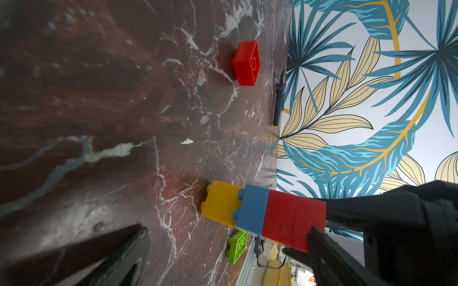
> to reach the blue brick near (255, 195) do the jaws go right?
Yes
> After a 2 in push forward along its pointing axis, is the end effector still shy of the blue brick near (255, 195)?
No
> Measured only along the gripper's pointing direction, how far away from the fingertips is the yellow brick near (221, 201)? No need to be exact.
4 cm or so.
